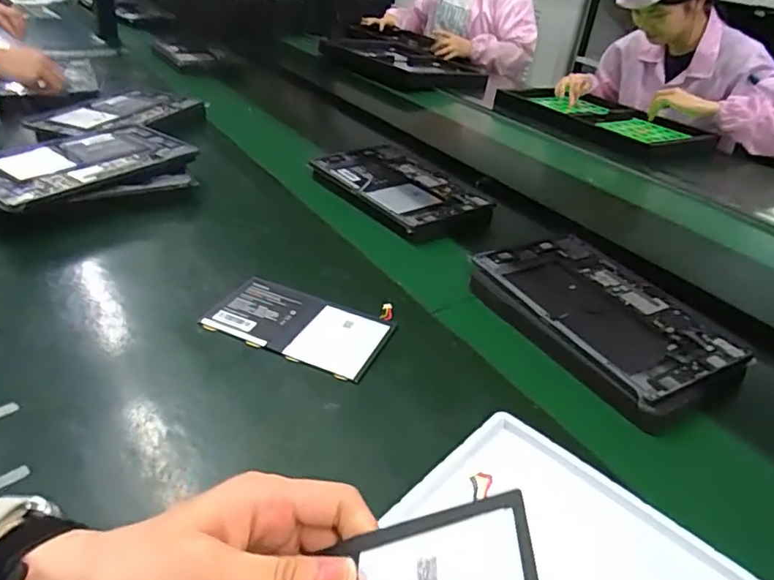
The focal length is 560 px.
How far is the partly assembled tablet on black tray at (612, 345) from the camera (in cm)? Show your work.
Edge pixels: (482, 251), (719, 402)
Real span ≈ 29.8 cm
Span in pixels = √((719 − 482)² + (402 − 251)²) = 281 px
Distance from the camera = focal length × real span ÷ span in pixels = 560 × 29.8 ÷ 281 = 59.4 cm
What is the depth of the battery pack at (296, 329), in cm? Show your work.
Edge pixels: (221, 301), (377, 354)
Real span ≈ 16.1 cm
Span in pixels = √((377 − 221)² + (354 − 301)²) = 165 px
Distance from the camera = focal length × real span ÷ span in pixels = 560 × 16.1 ÷ 165 = 54.6 cm
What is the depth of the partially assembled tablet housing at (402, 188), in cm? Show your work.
Edge pixels: (330, 153), (469, 234)
Real span ≈ 23.9 cm
Span in pixels = √((469 − 330)² + (234 − 153)²) = 161 px
Distance from the camera = focal length × real span ÷ span in pixels = 560 × 23.9 ÷ 161 = 83.1 cm
